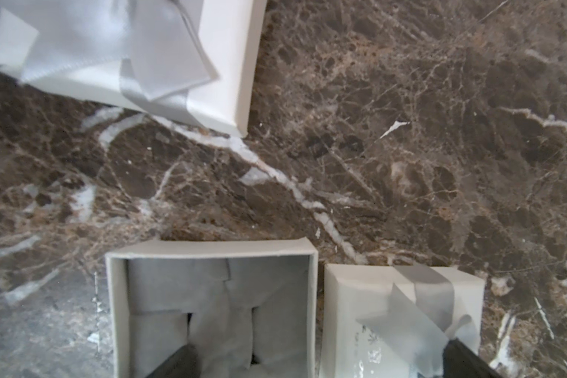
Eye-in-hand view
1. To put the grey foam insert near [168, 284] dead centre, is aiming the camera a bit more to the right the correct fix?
no
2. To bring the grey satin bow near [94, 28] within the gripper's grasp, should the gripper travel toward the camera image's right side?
no
